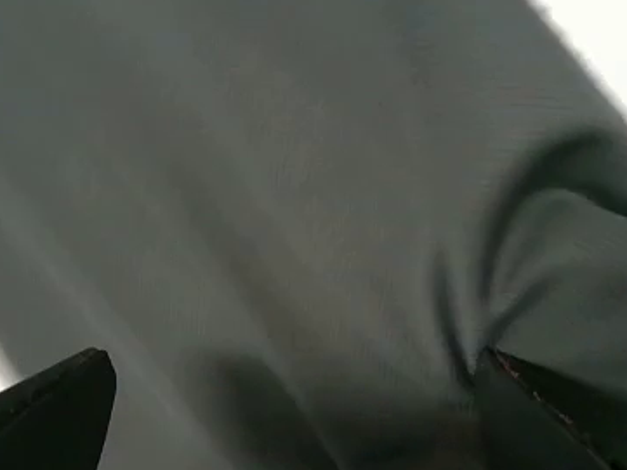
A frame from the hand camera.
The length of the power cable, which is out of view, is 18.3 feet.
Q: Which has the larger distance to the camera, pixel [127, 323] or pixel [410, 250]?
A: pixel [127, 323]
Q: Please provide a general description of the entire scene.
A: A dark grey, slightly greenish fabric fills most of the view, with soft folds and creases running across it. Two dark gripper fingertips are visible at the lower left and lower right, and bright white areas appear at the upper right corner and the left edge.
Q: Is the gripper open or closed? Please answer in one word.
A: Open
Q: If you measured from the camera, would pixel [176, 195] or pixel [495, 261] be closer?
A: pixel [495, 261]
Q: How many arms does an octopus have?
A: An octopus has eight arms.
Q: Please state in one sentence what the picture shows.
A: The picture shows a close view of creased dark grey fabric, with dark gripper fingertips at the lower edges.
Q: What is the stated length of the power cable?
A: 18.3 feet
